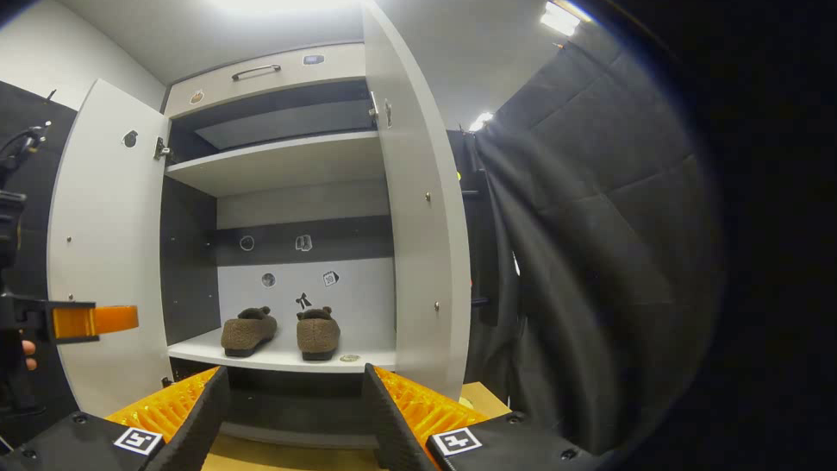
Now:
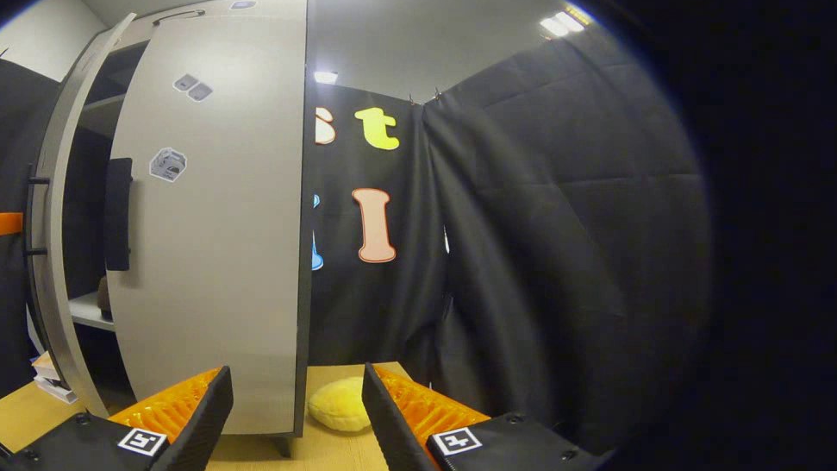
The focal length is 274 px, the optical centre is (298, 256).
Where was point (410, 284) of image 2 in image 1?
[488, 310]
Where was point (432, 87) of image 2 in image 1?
[477, 114]
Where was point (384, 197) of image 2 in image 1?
hidden
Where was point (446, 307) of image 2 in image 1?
[521, 327]
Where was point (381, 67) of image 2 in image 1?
hidden
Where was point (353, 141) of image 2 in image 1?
hidden
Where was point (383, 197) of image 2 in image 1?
hidden
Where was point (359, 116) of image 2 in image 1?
hidden
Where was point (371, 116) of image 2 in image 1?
hidden
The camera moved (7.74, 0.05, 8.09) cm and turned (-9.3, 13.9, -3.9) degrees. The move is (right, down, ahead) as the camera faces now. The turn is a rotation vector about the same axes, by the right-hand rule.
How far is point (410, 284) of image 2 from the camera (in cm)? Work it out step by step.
In image 1: (488, 310)
Lens distortion: too large to triangulate
Estimated depth ≈ 98.7 cm
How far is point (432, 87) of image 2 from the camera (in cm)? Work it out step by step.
In image 1: (477, 114)
Lens distortion: too large to triangulate
Estimated depth ≈ 105.2 cm
